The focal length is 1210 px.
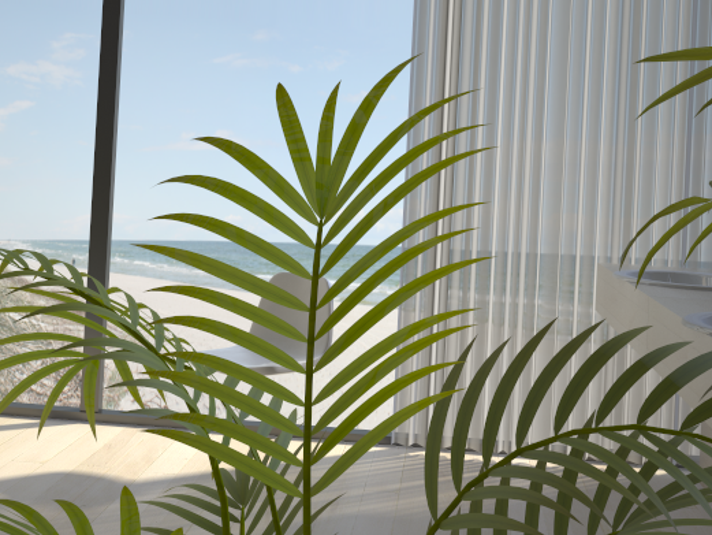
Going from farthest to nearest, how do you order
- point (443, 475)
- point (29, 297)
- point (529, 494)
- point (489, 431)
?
point (29, 297) → point (443, 475) → point (489, 431) → point (529, 494)

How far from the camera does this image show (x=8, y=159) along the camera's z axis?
566 inches

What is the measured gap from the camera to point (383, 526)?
378 centimetres

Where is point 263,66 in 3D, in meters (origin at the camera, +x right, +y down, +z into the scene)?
(-1.16, -2.51, 14.96)

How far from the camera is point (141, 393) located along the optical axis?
596 inches

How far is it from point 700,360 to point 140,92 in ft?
46.6

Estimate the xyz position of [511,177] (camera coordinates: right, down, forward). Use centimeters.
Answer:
(59, -34, 460)

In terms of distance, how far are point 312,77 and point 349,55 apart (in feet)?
1.76

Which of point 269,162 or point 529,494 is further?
point 269,162

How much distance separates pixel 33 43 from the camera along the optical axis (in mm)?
14342

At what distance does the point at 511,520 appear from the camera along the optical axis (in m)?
0.94

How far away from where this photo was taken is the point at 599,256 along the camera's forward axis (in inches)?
183

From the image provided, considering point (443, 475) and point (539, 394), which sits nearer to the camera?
point (539, 394)

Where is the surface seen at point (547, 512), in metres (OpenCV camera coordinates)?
(0.62, 0.78, 4.04)

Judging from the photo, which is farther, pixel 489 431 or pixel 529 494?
pixel 489 431

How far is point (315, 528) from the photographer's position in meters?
3.71

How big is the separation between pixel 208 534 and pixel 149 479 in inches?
23.9

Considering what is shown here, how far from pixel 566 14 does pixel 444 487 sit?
5.88 feet

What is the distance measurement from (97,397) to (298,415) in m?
10.5

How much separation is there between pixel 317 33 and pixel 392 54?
977mm

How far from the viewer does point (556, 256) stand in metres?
4.60

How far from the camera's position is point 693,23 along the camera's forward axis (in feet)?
14.8

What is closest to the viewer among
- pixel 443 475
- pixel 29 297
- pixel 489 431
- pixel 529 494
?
pixel 529 494
